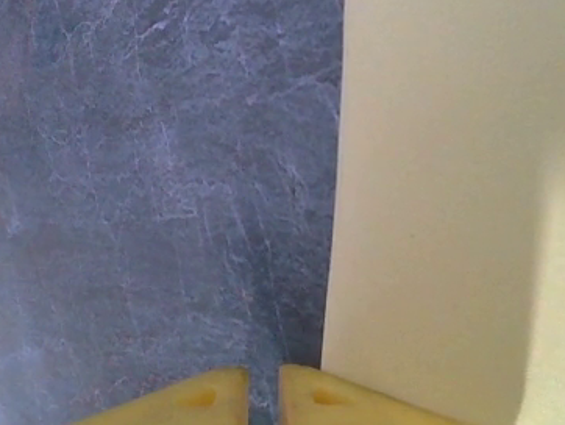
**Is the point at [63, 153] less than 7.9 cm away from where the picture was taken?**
No

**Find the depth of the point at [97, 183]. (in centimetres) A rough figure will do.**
13 cm

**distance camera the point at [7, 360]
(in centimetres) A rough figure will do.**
19 cm

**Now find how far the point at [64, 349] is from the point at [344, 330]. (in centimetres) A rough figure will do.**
10 cm

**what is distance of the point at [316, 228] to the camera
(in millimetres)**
89 mm

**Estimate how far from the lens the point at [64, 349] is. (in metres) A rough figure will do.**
0.16 m

